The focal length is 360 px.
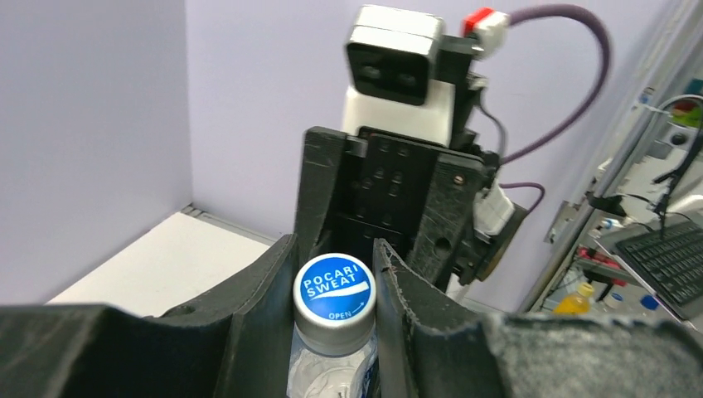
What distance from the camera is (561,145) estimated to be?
2.645 ft

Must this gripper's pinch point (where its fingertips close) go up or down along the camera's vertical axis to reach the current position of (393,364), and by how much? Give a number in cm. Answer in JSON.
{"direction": "down", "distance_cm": 1.9}

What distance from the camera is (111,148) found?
79.3cm

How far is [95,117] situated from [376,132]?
0.762m

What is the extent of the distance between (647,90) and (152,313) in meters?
1.098

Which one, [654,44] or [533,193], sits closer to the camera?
[654,44]

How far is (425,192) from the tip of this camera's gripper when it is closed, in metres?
0.067

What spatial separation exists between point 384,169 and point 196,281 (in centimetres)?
82.1

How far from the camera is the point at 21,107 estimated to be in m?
0.593

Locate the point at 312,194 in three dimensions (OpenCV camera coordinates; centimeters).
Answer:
(-2.0, -0.5, 19.4)

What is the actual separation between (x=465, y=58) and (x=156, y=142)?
0.929 metres

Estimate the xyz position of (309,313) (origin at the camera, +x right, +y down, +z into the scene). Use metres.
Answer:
(-0.013, 0.036, 0.117)

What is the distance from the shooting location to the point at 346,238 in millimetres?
212

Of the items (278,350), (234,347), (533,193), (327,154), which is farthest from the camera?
(533,193)

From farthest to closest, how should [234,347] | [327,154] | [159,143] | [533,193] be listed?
[159,143] > [533,193] > [327,154] > [234,347]

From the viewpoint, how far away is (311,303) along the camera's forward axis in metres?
0.120

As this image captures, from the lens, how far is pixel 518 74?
29.87 inches

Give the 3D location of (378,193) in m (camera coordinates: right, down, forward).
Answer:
(0.016, -0.006, 0.200)

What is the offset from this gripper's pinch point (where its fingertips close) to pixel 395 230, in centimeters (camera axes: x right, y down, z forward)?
(3.1, -0.2, 5.5)

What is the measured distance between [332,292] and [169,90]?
0.958 m

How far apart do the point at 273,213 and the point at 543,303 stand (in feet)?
2.557

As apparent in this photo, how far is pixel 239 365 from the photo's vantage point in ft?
0.221

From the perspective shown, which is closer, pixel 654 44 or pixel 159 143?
pixel 654 44

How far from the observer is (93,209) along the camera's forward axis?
2.615ft

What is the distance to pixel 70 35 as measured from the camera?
2.071 feet

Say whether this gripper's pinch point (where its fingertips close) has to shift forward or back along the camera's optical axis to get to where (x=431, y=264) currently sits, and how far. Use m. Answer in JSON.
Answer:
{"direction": "forward", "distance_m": 0.032}
